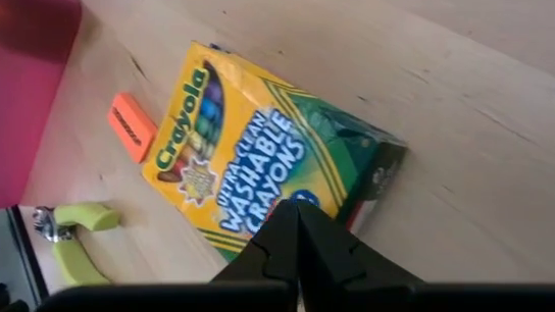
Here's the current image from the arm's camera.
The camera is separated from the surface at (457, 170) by 4.2 inches.
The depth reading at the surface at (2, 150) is 11.9 inches.
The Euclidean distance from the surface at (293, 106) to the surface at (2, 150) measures 12.8 inches.
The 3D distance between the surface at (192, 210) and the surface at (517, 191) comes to 4.6 inches.
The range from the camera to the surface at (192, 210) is 5.7 inches.
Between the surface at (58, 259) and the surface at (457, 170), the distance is 10.5 inches.
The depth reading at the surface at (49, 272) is 11.4 inches.
